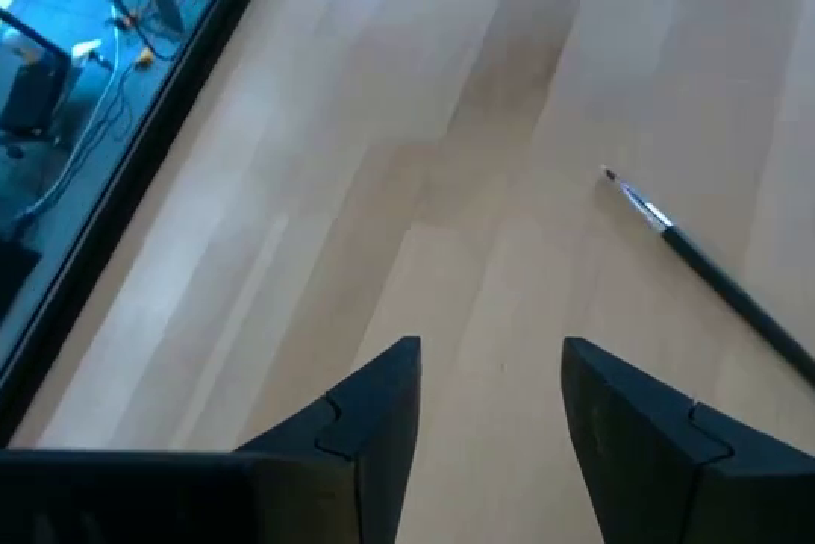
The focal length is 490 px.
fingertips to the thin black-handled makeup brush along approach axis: 7.0 cm
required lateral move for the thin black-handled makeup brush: right
